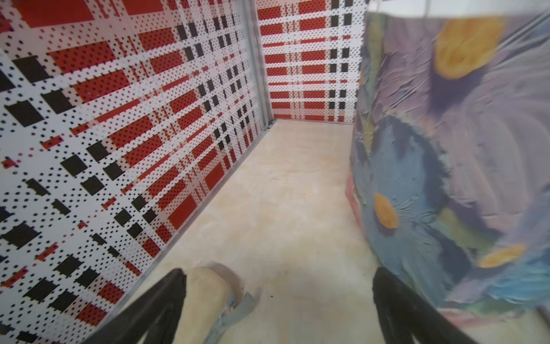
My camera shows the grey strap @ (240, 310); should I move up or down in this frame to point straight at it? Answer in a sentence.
Head down to aim at the grey strap @ (240, 310).
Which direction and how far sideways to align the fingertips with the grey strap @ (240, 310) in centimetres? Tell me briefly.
4.4 cm to the left or so.
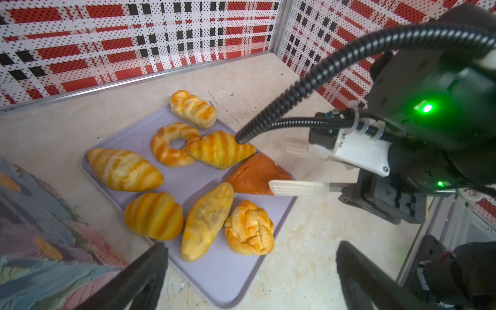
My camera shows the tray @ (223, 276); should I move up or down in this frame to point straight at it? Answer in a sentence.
Head down to aim at the tray @ (223, 276).
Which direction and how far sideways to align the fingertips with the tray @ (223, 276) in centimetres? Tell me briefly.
4.5 cm to the left or so.
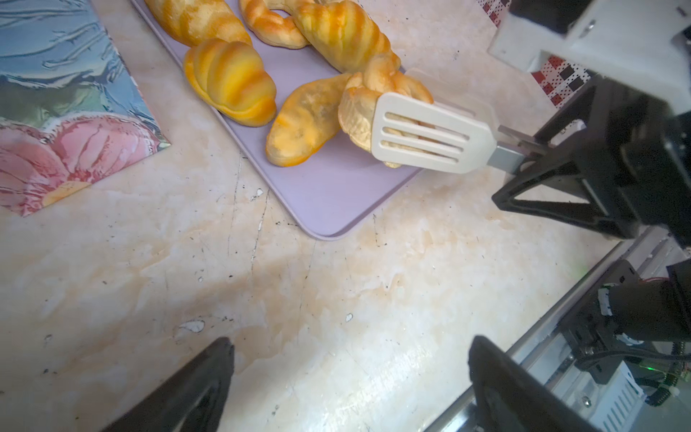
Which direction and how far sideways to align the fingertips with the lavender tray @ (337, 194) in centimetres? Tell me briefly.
1.1 cm to the left or so.
